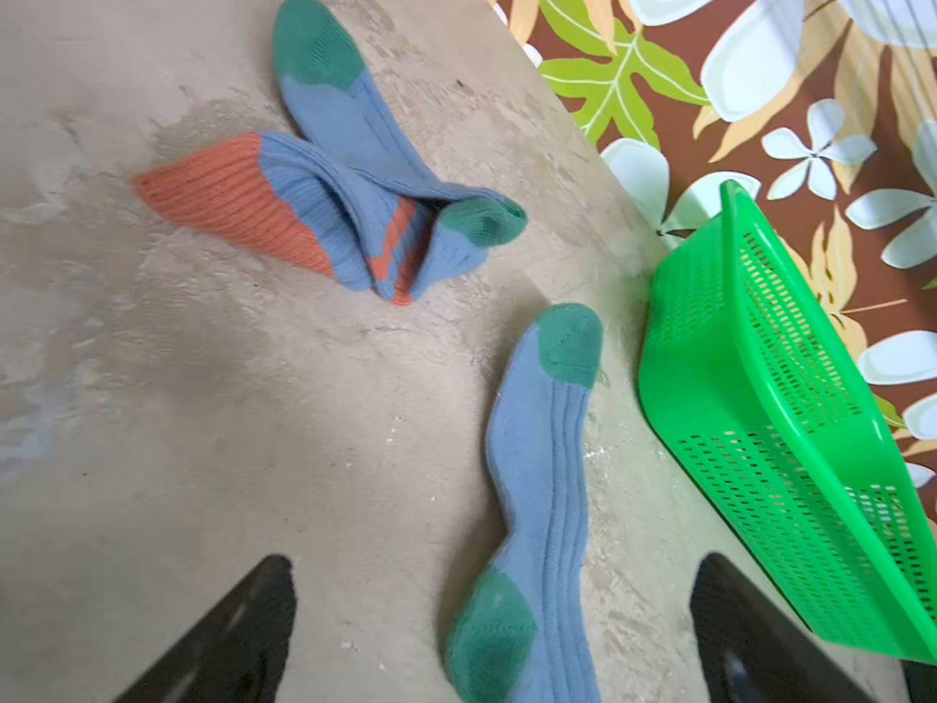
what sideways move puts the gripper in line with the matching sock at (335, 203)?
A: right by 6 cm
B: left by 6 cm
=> B: left by 6 cm
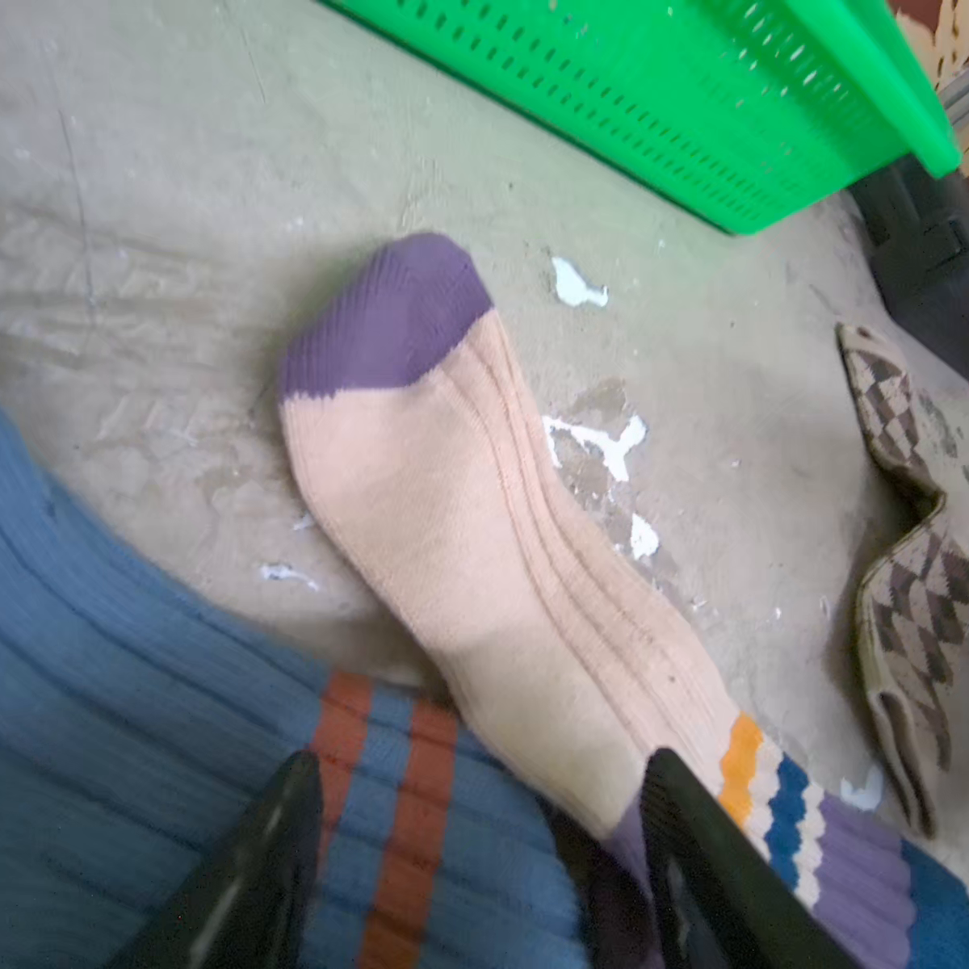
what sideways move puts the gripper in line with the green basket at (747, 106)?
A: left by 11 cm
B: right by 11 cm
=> B: right by 11 cm
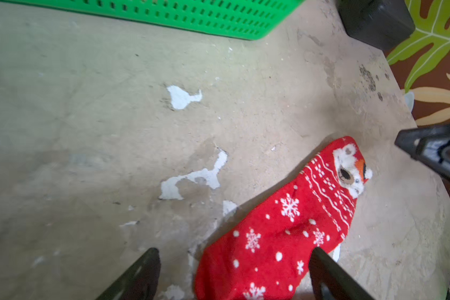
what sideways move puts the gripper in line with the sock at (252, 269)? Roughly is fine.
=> right by 1 cm
